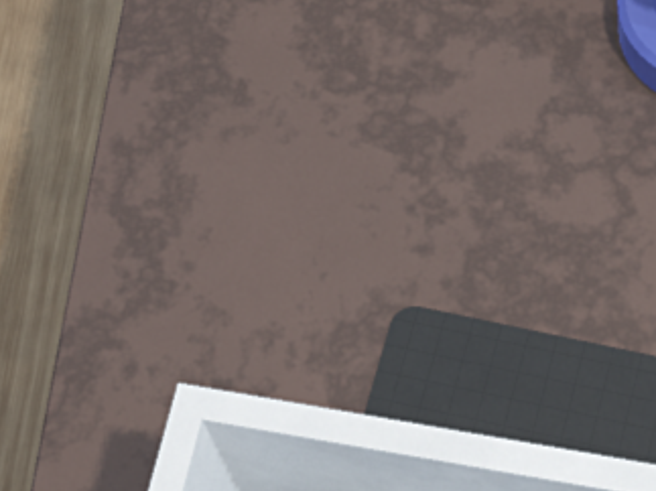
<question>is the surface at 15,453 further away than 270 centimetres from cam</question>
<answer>nope</answer>
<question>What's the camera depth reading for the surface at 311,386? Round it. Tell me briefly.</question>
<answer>That's 112 centimetres.</answer>
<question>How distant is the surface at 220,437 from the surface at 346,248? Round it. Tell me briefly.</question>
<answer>It's about 27 centimetres.</answer>
